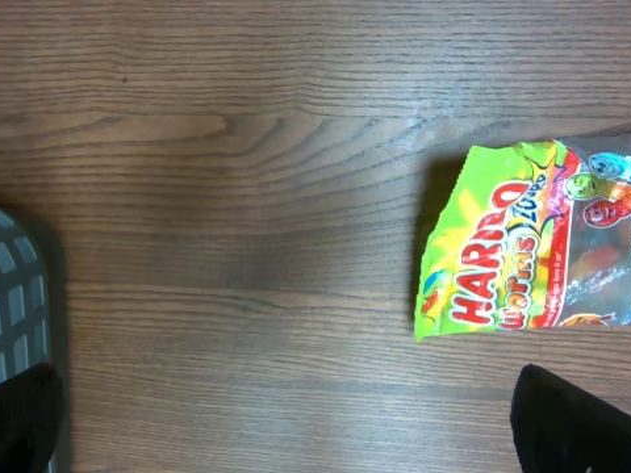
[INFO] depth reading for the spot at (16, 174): 30 centimetres
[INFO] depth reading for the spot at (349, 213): 30 centimetres
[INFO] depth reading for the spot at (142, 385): 33 centimetres
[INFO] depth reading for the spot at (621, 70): 28 centimetres
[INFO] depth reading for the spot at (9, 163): 29 centimetres
